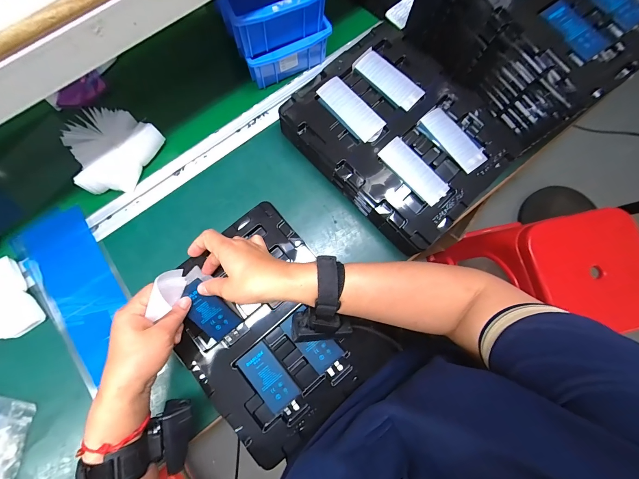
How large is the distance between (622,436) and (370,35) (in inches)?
19.30

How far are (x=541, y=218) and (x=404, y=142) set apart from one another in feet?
3.38

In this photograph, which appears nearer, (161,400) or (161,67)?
(161,400)

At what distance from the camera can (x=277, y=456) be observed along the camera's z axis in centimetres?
35.5

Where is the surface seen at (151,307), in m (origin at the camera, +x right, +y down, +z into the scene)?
(-0.185, 0.075, 0.317)

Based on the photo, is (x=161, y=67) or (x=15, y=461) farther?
(x=161, y=67)

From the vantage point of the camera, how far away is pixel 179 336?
0.35 m

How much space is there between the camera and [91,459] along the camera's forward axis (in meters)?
0.27

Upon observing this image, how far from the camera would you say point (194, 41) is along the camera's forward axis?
508 mm

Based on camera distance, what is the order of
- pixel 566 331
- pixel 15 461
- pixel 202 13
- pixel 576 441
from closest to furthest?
pixel 576 441 < pixel 566 331 < pixel 15 461 < pixel 202 13

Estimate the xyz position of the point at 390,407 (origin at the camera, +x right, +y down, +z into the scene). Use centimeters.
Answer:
(6.4, 15.3, 26.3)

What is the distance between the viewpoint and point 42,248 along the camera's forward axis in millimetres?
409

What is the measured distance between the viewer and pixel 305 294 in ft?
0.99

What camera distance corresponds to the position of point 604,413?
173 mm

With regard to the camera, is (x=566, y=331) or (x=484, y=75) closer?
(x=566, y=331)

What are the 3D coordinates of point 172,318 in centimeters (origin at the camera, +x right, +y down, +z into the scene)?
(-16.8, 9.0, 33.1)

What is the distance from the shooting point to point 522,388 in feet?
0.71

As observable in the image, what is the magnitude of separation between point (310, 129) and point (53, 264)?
1.350ft

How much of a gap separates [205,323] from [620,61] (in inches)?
23.49

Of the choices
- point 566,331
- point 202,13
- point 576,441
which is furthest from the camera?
point 202,13

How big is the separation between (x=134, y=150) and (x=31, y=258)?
20.7 centimetres

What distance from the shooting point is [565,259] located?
0.75m

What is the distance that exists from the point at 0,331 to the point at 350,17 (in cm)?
69.0
